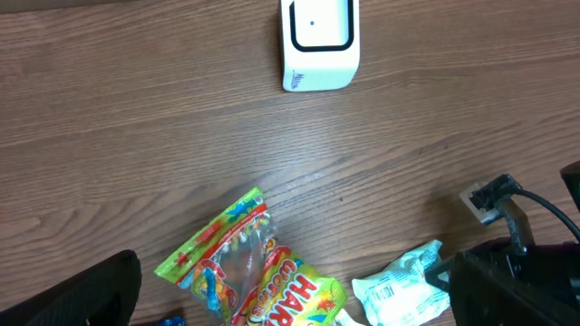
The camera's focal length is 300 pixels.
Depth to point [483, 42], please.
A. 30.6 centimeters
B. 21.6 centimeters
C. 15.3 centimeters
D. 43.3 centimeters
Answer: D
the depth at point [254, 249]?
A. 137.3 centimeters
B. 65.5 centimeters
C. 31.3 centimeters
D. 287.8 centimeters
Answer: C
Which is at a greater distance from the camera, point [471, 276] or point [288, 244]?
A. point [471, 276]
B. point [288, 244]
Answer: B
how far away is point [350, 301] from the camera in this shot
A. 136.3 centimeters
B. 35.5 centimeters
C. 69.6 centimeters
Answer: B
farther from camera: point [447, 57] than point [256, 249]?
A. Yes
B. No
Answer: A
